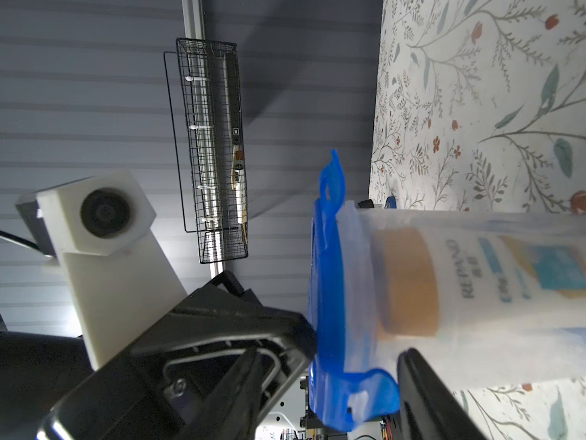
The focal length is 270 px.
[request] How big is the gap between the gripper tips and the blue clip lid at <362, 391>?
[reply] 1.2 cm.
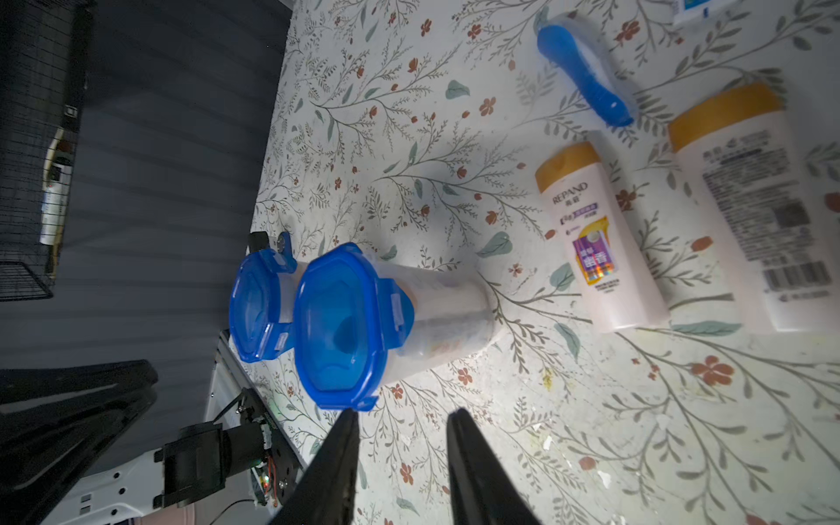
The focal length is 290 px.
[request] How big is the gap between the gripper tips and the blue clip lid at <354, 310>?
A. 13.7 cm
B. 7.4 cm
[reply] B
